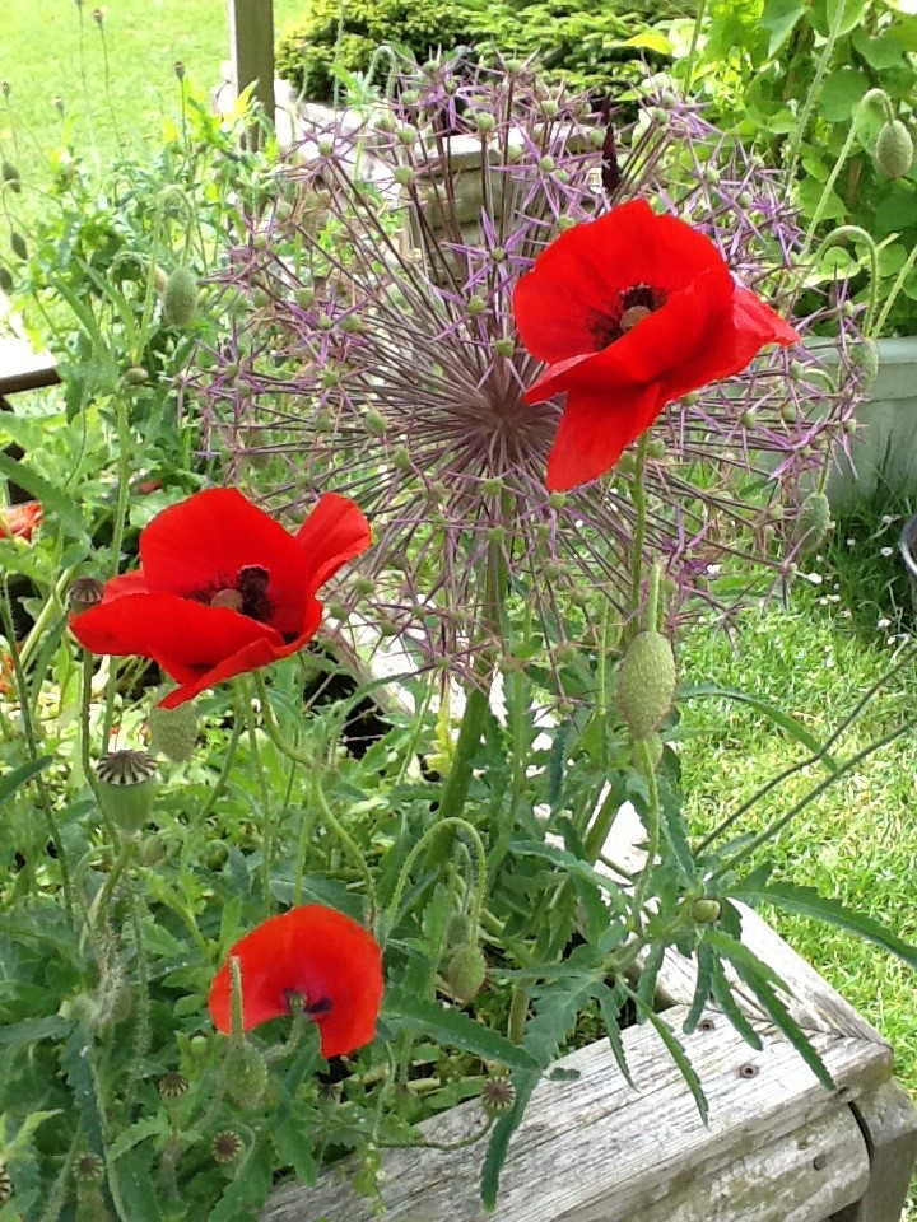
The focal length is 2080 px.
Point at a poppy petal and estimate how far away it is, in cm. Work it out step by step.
Pixel: (170, 632)
Endpoints: (70, 624), (282, 642)
Size in pixels = √((282 − 70)² + (642 − 624)²) = 213 px
Physical size ≈ 5.8 cm
Depth = focal length × physical size ÷ size in pixels = 2080 × 5.8 ÷ 213 = 56.6 cm
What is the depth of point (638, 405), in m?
0.560
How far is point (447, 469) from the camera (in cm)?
67.8
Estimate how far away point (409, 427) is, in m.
0.677
